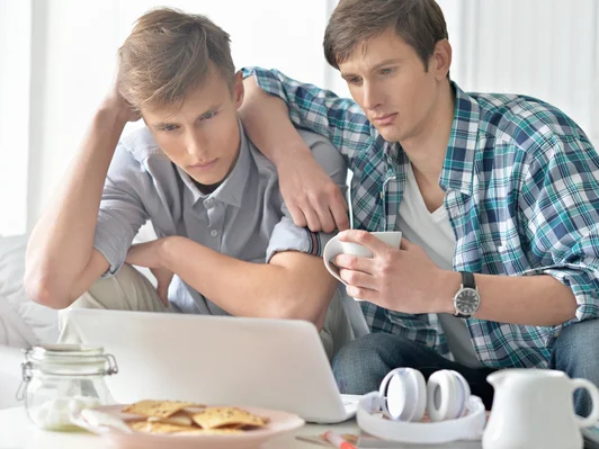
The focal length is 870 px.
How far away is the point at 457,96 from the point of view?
168cm

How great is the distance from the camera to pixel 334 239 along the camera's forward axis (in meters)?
1.25

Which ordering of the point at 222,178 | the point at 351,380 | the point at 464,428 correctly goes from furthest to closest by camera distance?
the point at 222,178 > the point at 351,380 > the point at 464,428

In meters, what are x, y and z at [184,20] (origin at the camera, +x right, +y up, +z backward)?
(-0.22, 0.40, -1.69)

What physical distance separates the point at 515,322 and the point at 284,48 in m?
1.77

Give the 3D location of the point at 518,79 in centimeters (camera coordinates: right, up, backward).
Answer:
(72, 48, -286)

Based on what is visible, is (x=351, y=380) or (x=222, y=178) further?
(x=222, y=178)

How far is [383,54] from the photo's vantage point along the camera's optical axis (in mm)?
1611

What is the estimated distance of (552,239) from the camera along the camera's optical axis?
1.50 m

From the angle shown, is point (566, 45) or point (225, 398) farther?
point (566, 45)

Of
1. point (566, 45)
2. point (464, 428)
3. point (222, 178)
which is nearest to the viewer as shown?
point (464, 428)

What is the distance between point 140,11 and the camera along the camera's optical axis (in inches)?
124

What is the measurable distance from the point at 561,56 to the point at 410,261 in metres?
1.76

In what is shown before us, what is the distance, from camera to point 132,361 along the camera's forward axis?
1.11 metres

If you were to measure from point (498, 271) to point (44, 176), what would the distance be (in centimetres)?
208

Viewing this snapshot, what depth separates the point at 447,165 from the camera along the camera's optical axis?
1.64 m

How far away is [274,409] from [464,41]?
81.2 inches

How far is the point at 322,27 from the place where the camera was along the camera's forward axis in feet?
9.71

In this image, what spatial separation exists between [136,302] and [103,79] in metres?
1.65

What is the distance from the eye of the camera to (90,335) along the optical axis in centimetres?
110

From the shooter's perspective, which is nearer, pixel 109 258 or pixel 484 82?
pixel 109 258

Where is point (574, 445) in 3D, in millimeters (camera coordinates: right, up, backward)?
(281, -225, -885)

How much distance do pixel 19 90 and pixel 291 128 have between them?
70.2 inches
